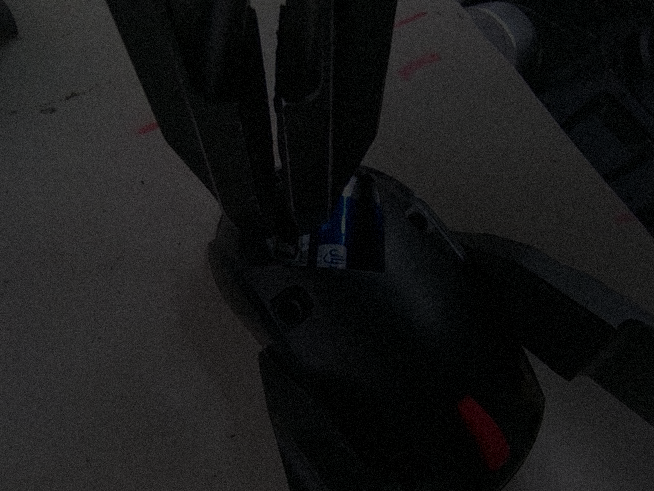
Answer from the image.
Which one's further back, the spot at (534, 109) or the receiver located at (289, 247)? The spot at (534, 109)
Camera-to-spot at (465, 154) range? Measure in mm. Around 145 millimeters
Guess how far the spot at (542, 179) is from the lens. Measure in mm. Around 149 millimeters
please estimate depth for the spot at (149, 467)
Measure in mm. Around 95 millimeters
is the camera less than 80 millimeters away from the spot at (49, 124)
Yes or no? No
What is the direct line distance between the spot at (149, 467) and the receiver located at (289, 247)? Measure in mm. Around 63 millimeters
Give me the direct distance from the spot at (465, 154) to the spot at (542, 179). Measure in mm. Around 31 millimeters
